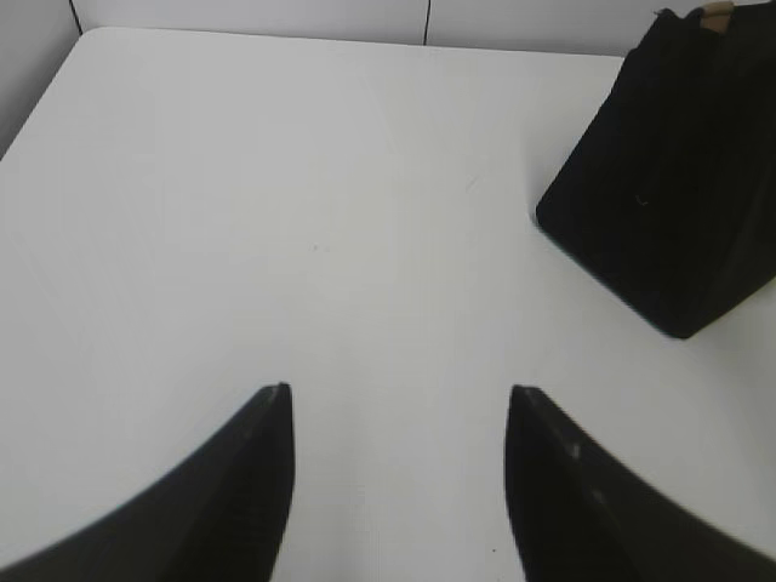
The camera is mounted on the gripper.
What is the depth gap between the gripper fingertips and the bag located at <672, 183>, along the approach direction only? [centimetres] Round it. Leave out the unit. 30
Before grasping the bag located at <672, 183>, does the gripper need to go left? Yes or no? no
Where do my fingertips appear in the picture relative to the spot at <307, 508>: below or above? above
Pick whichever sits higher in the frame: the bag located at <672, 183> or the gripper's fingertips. the bag located at <672, 183>
